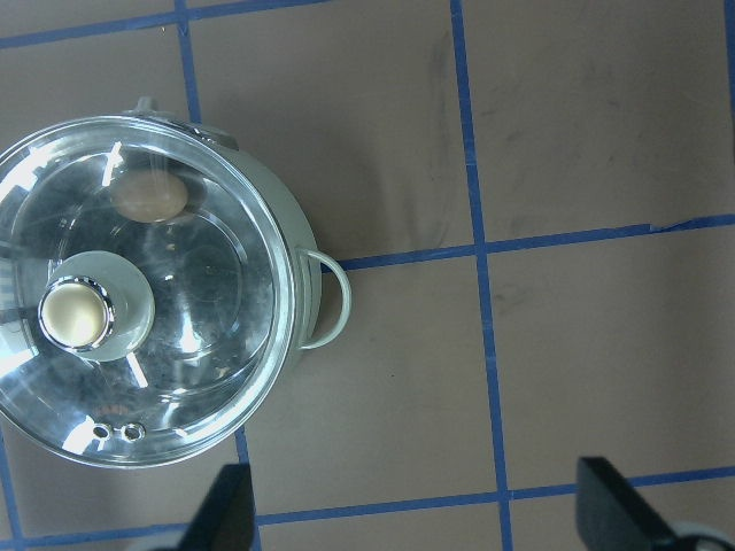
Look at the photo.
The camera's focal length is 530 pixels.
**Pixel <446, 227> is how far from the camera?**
48 cm

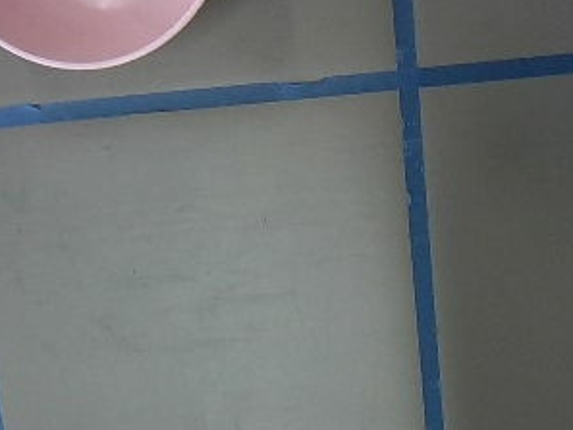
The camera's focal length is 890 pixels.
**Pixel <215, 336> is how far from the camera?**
47 cm

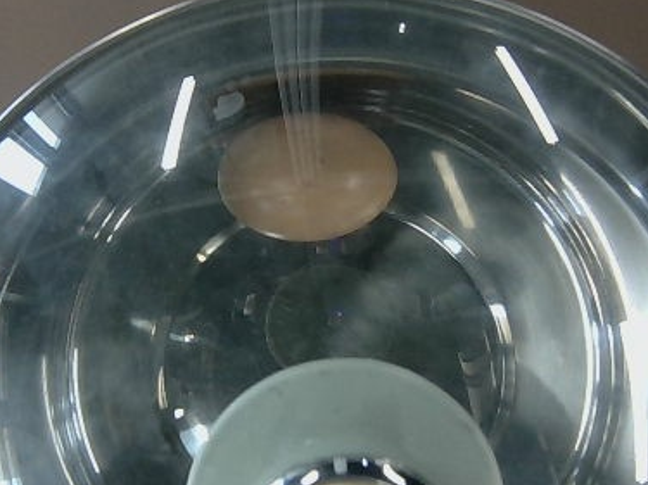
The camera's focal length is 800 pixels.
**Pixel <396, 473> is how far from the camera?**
15 cm

